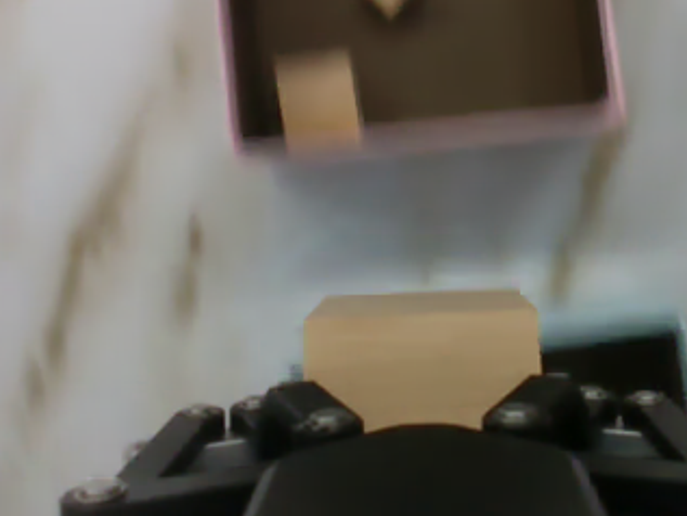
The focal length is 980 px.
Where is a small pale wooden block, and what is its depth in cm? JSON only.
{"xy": [319, 111], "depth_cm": 39.0}
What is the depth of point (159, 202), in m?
0.420
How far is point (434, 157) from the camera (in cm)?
42.1
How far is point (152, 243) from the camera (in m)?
0.420
